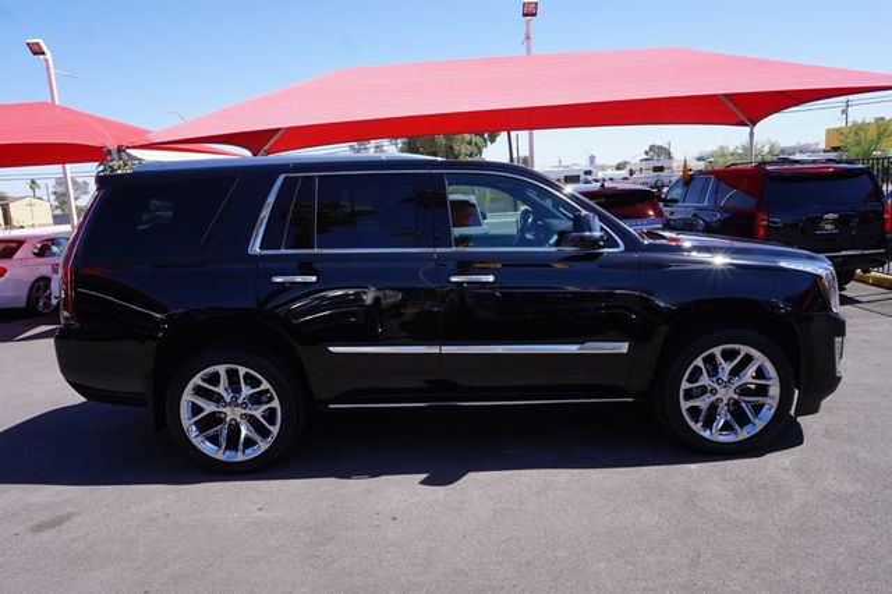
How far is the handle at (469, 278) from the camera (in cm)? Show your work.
Endpoints: (448, 280), (495, 278)
True size ~ 26.5 cm
Size in pixels = sqrt((495 - 448)**2 + (280 - 278)**2) = 47 px
Focal length ~ 590 px
Depth = focal length * true size / size in pixels = 590 * 26.5 / 47 = 332.7 cm
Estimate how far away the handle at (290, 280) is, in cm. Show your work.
Endpoints: (270, 279), (317, 279)
True size ~ 26.8 cm
Size in pixels = 317 - 270 = 47 px
Depth = focal length * true size / size in pixels = 590 * 26.8 / 47 = 336.4 cm
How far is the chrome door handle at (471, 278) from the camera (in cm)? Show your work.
Endpoints: (449, 279), (495, 278)
True size ~ 26.4 cm
Size in pixels = sqrt((495 - 449)**2 + (279 - 278)**2) = 46 px
Depth = focal length * true size / size in pixels = 590 * 26.4 / 46 = 338.6 cm
